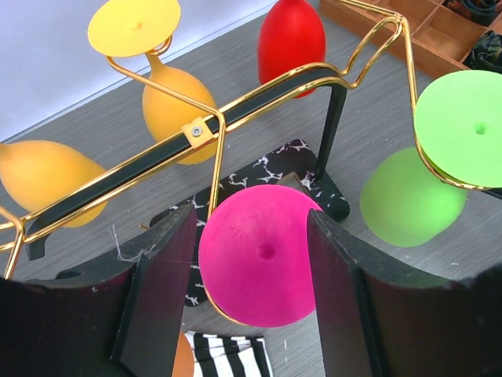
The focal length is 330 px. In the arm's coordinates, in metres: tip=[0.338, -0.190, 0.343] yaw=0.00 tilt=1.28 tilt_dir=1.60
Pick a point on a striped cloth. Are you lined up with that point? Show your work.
Striped cloth: pixel (222, 356)
Spot straight below the gripper: (257, 231)
Gap right in the picture ≈ -0.070 m
Gap up in the picture ≈ -0.092 m
Picture right, in the arm's axes = (cos(yaw), sin(yaw)) = (cos(0.00), sin(0.00)) = (1.000, 0.000)
Picture up, in the arm's axes = (-sin(yaw), cos(yaw)) = (0.000, 1.000)
Move = gap right · picture right + gap up · picture up = -0.070 · (1.000, 0.000) + (-0.092) · (0.000, 1.000) = (-0.070, -0.092) m
Target = tip + move = (0.338, -0.190) + (-0.070, -0.092) = (0.268, -0.282) m
Length of the move = √((-0.070)² + (-0.092)²) = 0.116 m
Lined up (within 0.02 m)? 0.116 ≥ 0.02, so no
